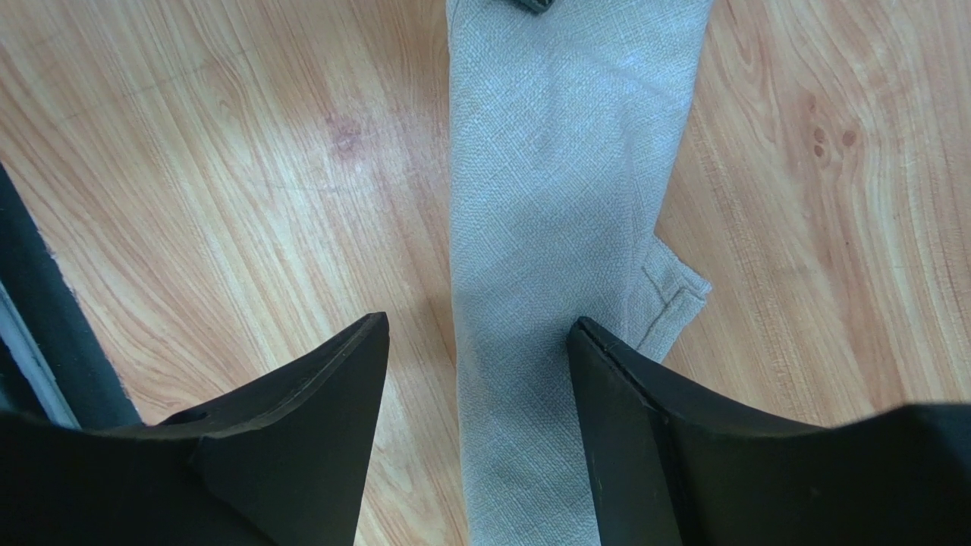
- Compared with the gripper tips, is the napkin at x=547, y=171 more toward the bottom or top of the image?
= top
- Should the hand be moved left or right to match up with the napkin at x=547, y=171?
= right
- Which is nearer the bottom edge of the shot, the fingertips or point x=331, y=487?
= point x=331, y=487
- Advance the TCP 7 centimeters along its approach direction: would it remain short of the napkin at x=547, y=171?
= no
